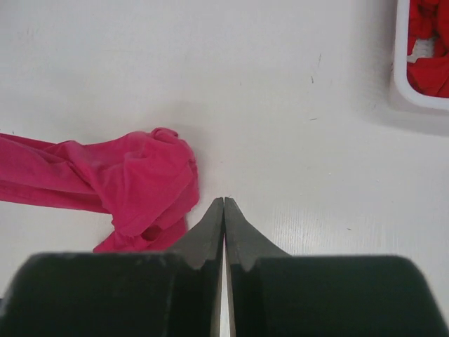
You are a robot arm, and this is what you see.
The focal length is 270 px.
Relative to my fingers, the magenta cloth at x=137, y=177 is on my left.
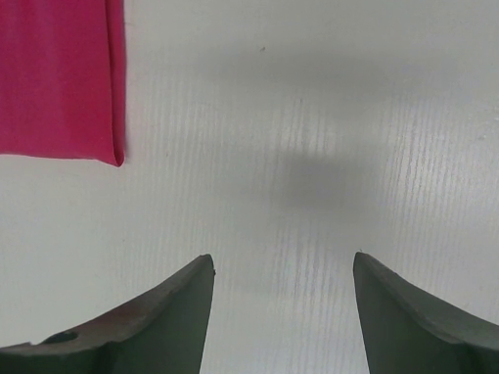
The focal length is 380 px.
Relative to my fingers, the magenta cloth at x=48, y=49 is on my left.
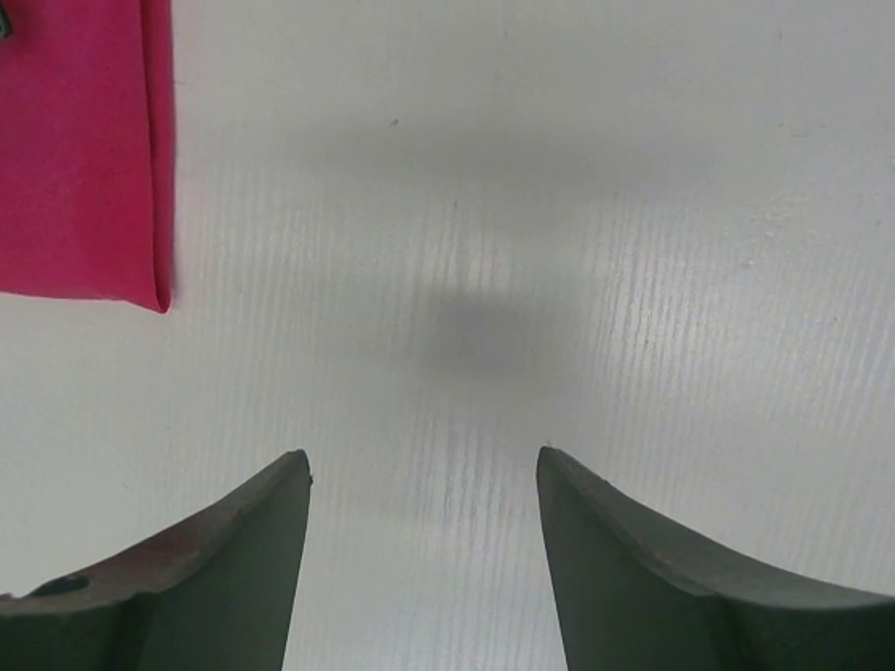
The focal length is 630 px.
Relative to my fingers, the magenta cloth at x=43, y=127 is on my left.
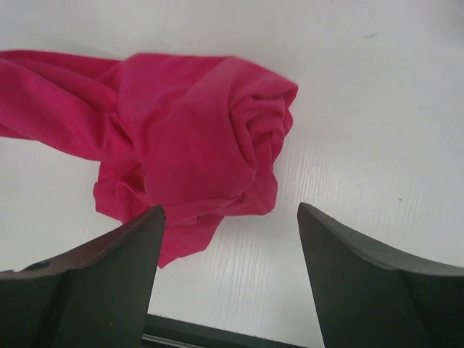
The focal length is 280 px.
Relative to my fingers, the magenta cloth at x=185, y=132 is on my left.
